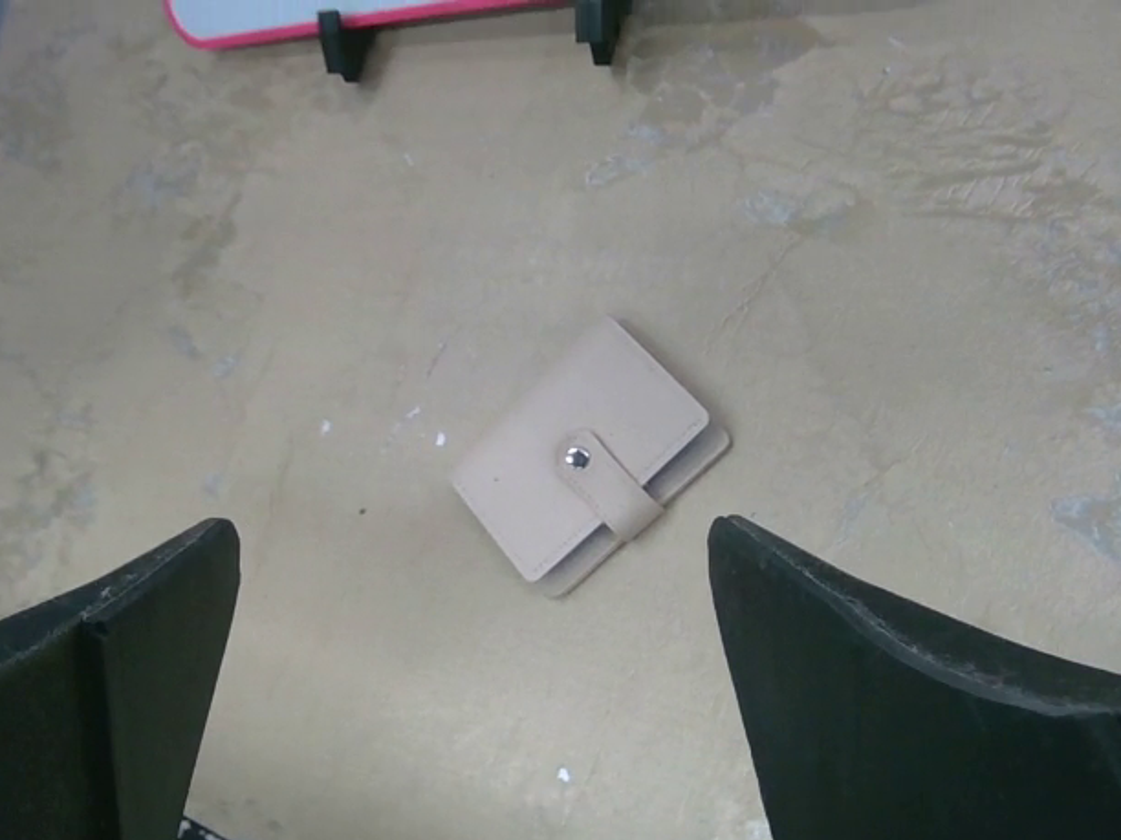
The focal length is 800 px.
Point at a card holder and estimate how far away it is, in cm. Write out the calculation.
Pixel: (570, 476)
Edge pixels: (500, 547), (671, 376)
Apparent size = sqrt((671 - 500)**2 + (547 - 376)**2) = 242 px
Real size ~ 10.5 cm
Depth = focal length * real size / apparent size = 800 * 10.5 / 242 = 34.7 cm
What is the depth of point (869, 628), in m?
0.091
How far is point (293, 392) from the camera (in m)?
0.439
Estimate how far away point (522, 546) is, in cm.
35.0
